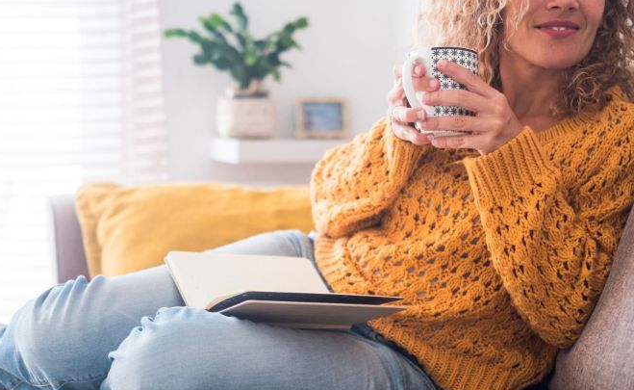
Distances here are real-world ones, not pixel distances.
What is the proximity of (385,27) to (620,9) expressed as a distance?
1796 millimetres

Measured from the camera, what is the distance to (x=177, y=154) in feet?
9.75

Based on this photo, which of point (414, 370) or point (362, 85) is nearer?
point (414, 370)

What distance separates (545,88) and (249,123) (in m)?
1.53

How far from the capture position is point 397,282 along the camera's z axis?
1.27 m

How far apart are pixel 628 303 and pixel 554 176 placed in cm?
20

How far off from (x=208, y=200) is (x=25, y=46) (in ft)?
3.85

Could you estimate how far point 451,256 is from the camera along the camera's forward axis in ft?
4.08

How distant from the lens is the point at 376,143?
1.40 meters

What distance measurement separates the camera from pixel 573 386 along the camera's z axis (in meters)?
1.16

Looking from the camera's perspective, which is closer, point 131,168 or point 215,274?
point 215,274

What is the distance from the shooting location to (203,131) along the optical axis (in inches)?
118

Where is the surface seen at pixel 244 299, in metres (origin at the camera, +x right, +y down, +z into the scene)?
(-0.09, 0.13, 1.07)

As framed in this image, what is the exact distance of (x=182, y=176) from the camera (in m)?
2.99

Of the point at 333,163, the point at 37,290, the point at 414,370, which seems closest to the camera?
the point at 414,370

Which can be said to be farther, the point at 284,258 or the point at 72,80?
the point at 72,80

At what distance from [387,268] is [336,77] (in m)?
1.88

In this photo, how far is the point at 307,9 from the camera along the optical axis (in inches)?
119

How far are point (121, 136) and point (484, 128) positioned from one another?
1807mm

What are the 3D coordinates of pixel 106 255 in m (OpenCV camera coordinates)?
(-0.44, 0.13, 1.73)

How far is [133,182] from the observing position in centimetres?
275

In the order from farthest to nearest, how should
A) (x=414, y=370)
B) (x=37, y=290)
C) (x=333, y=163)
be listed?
(x=37, y=290)
(x=333, y=163)
(x=414, y=370)

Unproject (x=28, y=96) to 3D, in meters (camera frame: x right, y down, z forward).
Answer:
(-0.92, -0.31, 2.62)
